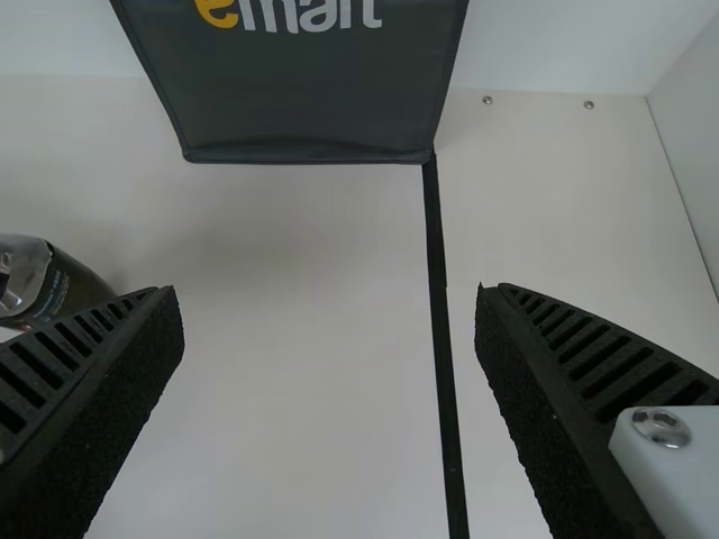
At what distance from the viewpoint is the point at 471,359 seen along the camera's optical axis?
440 mm

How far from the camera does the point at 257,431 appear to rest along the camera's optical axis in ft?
1.320

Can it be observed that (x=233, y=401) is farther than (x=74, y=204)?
No

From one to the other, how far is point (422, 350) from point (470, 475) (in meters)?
0.120

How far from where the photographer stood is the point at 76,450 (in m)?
0.070

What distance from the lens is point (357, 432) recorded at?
40.6cm

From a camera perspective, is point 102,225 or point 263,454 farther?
point 102,225

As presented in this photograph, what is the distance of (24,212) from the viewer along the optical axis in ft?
1.597

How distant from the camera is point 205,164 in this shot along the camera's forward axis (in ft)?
1.722

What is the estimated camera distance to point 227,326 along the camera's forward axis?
443 millimetres

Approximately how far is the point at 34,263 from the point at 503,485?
16.69 inches

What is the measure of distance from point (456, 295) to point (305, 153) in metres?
0.238

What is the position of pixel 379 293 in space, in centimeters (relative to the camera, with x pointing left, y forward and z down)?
(-2.0, 46.6, 2.6)

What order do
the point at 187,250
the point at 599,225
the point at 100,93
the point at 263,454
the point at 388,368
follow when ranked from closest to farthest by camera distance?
the point at 263,454 < the point at 388,368 < the point at 187,250 < the point at 599,225 < the point at 100,93

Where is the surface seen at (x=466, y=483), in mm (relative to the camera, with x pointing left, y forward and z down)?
(-95, 392, 192)

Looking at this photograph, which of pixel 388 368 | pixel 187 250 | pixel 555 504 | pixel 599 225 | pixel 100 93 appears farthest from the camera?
pixel 100 93

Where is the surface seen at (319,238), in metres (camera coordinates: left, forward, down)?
(0.045, 0.490, -0.034)

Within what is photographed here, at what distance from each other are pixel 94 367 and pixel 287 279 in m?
0.389

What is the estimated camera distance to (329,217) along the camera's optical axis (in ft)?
1.646

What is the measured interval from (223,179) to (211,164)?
0.026 metres

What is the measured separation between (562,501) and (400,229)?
0.437 meters

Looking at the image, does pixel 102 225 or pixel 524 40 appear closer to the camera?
pixel 102 225

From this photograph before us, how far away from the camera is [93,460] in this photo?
0.075m
